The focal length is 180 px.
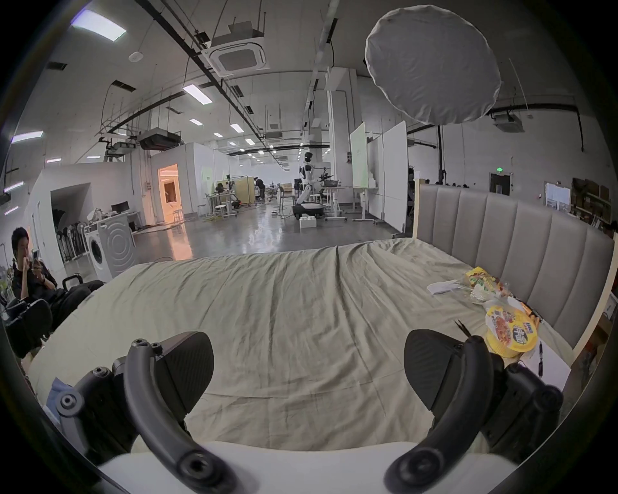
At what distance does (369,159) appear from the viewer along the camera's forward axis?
3714mm

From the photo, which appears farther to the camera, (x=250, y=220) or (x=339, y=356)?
(x=250, y=220)

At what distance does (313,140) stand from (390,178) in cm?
501.1

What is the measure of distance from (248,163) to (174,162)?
3.067 m

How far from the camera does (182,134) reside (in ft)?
16.922

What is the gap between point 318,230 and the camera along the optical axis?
11.045 feet

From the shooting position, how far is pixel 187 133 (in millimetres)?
5310

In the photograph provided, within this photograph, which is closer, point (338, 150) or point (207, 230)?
point (207, 230)

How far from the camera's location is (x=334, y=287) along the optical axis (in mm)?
619

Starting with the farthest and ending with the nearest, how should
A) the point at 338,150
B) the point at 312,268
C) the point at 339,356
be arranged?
the point at 338,150 > the point at 312,268 > the point at 339,356

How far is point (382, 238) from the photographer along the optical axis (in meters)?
2.675

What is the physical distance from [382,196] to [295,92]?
212.34 inches

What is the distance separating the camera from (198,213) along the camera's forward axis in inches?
231.48

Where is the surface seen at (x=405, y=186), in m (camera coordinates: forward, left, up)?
(2.354, -1.406, 0.895)

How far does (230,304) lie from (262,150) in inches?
295.38

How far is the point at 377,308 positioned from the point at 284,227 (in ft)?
11.090

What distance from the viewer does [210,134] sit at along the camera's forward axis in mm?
5976

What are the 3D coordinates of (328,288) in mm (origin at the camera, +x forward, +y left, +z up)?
(618, -65, -144)

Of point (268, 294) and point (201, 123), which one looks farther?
point (201, 123)

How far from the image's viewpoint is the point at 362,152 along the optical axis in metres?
3.440

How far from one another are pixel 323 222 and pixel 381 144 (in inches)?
79.02

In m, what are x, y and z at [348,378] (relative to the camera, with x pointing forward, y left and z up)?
(0.298, -0.077, -0.263)

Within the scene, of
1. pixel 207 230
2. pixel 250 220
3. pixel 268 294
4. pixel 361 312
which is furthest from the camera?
pixel 250 220
